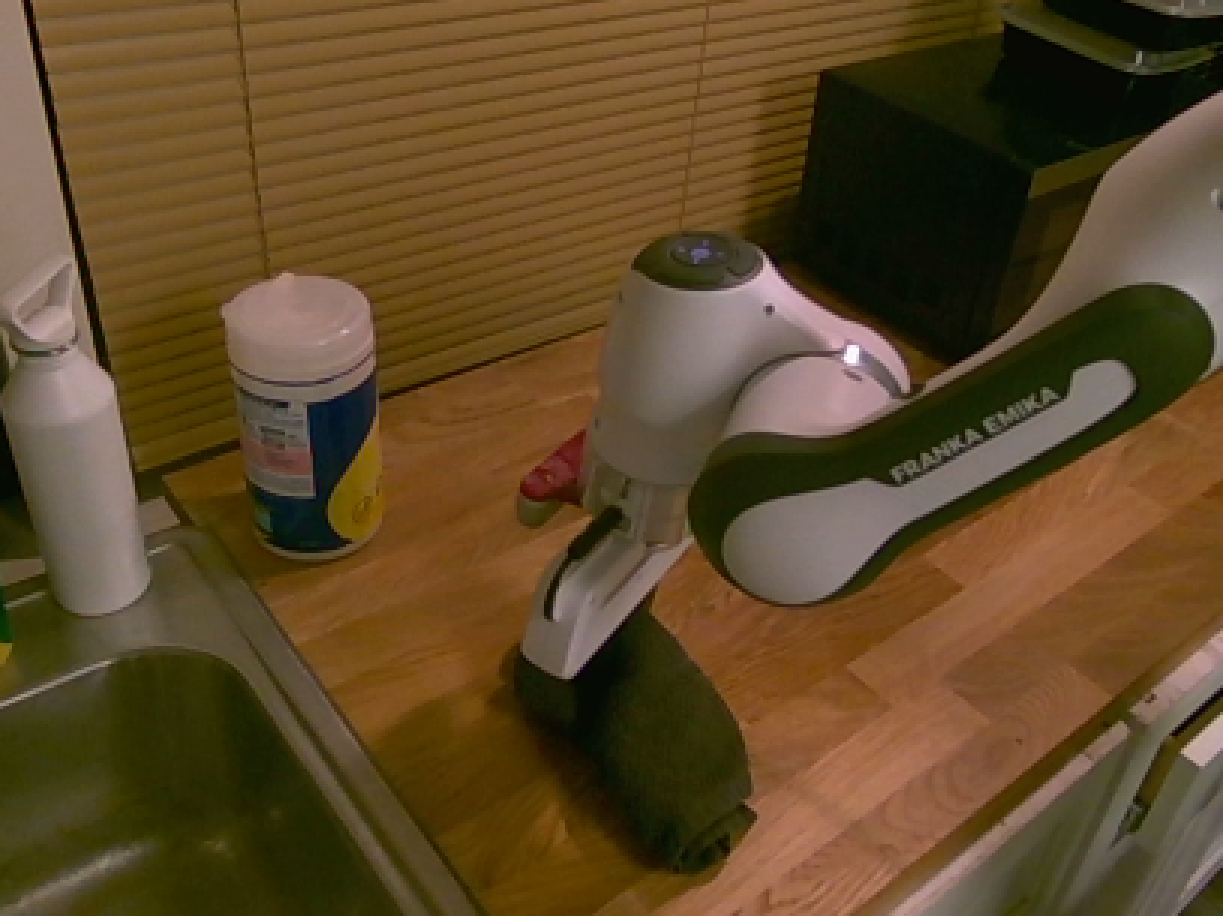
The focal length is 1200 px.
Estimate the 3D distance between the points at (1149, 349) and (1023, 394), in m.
0.054
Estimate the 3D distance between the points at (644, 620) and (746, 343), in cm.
26.6
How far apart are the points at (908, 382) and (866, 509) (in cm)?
13.3
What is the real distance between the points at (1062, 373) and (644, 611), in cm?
38.4
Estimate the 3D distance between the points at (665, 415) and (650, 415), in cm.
0.9
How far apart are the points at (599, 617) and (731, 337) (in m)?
0.195
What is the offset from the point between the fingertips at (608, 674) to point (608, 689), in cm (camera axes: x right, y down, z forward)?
0.0, 0.5, -2.1
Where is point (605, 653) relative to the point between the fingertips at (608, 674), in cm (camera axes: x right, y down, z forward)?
-0.1, -2.6, -4.9
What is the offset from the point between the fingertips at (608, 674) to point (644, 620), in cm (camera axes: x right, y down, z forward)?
2.5, -4.4, -2.6
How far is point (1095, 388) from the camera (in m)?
0.518
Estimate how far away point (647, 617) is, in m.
0.828
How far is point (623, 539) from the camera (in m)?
0.717
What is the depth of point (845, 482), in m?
0.557
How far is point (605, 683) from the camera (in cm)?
82.7
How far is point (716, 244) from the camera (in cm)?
65.9
